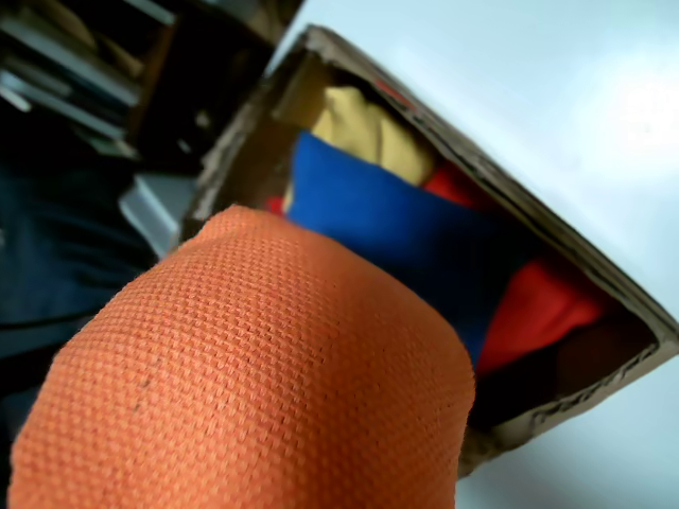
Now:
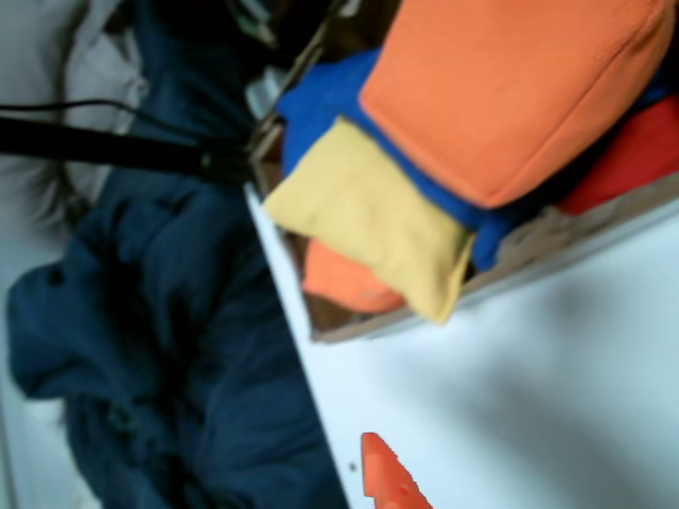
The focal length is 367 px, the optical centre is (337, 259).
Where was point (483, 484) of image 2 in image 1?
out of view
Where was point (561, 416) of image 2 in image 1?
out of view
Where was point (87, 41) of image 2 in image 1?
out of view
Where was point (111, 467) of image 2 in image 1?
out of view
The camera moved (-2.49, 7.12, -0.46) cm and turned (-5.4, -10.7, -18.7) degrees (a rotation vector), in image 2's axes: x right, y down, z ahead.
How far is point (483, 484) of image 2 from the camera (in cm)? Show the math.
Same point in image 1: out of view, so can't triangulate
Estimated depth ≈ 23.3 cm
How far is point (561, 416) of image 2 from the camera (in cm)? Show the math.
Same point in image 1: out of view, so can't triangulate
Estimated depth ≈ 19.8 cm
